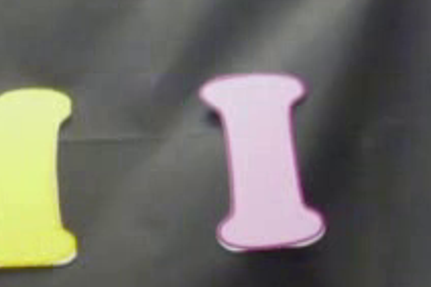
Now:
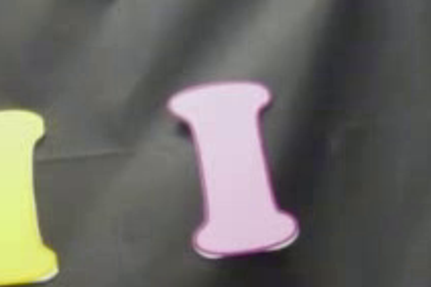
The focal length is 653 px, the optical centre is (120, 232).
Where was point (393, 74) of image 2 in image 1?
[428, 76]
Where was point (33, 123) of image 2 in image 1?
[60, 103]
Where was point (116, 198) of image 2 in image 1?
[141, 184]
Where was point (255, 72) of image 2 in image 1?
[289, 65]
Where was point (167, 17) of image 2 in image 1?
[203, 4]
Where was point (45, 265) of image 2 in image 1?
[64, 248]
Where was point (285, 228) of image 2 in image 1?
[311, 225]
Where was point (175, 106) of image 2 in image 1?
[207, 95]
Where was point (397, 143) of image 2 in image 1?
[429, 146]
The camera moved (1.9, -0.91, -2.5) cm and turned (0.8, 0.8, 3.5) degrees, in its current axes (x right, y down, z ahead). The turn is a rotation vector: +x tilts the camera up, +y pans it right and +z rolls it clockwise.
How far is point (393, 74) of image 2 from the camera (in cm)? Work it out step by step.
Match in image 1: (428, 76)
Lens distortion: too large to triangulate
Depth by eye ~ 103.2 cm
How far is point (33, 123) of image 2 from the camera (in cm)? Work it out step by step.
Match in image 1: (60, 103)
Lens distortion: too large to triangulate
Depth by eye ~ 101.9 cm
